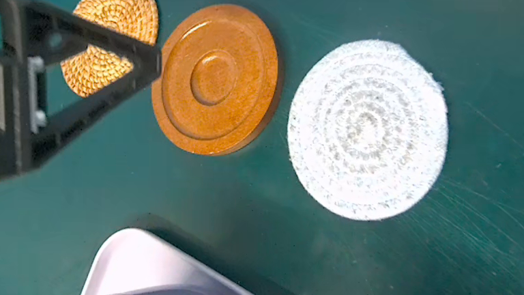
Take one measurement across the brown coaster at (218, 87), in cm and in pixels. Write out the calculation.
Physical size ~ 10.9 cm
Edge pixels: (215, 5), (215, 154)
Apparent size = 154 - 5 = 149 px
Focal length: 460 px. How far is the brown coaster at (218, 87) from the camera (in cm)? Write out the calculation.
Depth = focal length * physical size / apparent size = 460 * 10.9 / 149 = 33.7 cm
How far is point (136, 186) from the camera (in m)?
0.362
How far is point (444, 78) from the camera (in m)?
0.290
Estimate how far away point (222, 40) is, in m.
0.354
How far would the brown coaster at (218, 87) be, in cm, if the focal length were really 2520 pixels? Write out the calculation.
Depth = focal length * physical size / apparent size = 2520 * 10.9 / 149 = 184.3 cm
